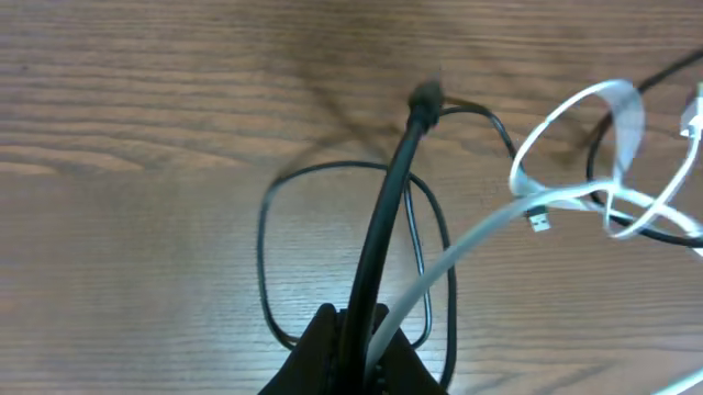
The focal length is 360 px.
**If you measured straight from the surface at (25,341) to the surface at (140,148) with a ruler, what would you get?
[A] 59.1 centimetres [B] 31.1 centimetres [C] 8.6 centimetres [D] 16.4 centimetres**
D

**Can you measure the surface at (102,42) to the surface at (146,199)?
[A] 26.1 centimetres [B] 17.5 centimetres [C] 38.8 centimetres [D] 11.8 centimetres**
D

**In this picture, how far from the camera is the surface at (194,244)?
[A] 26.7 centimetres [B] 38.2 centimetres**
A

**Estimate the true distance between the surface at (194,34) and the surface at (194,244).
[A] 8.1 centimetres [B] 4.3 centimetres [C] 15.5 centimetres [D] 2.2 centimetres**
C

**I'm checking: the surface at (140,148) further than 20 centimetres from the camera?
[A] Yes [B] No**
A

**Under 58 centimetres from the camera, the surface at (25,341)?
[A] Yes [B] No**
A

